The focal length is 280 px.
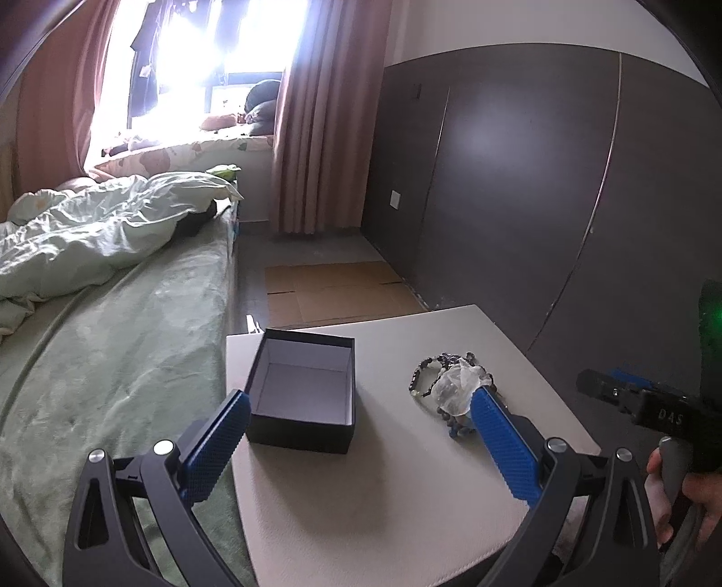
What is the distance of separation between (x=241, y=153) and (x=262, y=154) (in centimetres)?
13.3

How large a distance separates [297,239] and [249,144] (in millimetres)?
702

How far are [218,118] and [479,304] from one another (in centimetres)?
225.6

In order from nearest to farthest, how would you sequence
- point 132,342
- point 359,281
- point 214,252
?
1. point 132,342
2. point 214,252
3. point 359,281

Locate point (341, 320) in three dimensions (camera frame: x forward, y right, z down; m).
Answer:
(1.158, -0.081, 0.044)

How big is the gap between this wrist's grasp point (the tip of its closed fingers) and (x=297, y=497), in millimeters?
175

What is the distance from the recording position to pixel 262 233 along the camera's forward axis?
172.8 centimetres

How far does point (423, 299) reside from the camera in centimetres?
131.6

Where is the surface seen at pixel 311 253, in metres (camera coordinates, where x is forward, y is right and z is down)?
(1.596, -0.293, -0.328)

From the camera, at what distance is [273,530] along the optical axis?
18.1 cm

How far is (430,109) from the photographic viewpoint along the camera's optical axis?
1005 millimetres

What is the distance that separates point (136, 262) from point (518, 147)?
1.11 meters

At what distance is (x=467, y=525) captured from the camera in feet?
0.65

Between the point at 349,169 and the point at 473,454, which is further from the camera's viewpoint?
the point at 349,169

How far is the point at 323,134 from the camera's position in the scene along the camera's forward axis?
1.36 m

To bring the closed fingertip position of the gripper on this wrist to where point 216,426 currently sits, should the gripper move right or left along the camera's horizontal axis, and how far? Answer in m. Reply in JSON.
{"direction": "left", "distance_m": 0.047}

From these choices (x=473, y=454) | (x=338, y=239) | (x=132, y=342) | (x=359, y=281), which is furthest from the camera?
(x=338, y=239)

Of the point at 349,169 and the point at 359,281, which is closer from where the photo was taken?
the point at 359,281

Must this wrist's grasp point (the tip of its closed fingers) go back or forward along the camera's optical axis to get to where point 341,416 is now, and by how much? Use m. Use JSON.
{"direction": "forward", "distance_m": 0.163}

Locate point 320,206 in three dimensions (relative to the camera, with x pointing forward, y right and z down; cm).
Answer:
(162.9, -25.0, -64.3)

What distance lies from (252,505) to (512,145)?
3.449 feet

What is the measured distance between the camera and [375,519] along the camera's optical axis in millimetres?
205

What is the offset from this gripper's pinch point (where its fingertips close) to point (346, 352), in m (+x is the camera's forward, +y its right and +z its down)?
(0.198, -0.017, 0.016)

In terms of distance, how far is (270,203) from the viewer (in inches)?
60.87

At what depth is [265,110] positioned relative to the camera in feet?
4.24

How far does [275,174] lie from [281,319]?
0.89 metres

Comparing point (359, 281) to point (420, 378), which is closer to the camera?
point (420, 378)
